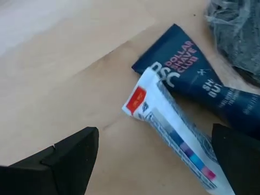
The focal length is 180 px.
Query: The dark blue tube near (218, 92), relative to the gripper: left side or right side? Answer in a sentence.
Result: To bring the tool in line with the dark blue tube near (218, 92), nudge it right.
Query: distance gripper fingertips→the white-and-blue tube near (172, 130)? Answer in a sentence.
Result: The gap between the jaw tips and the white-and-blue tube near (172, 130) is about 0.015 meters.
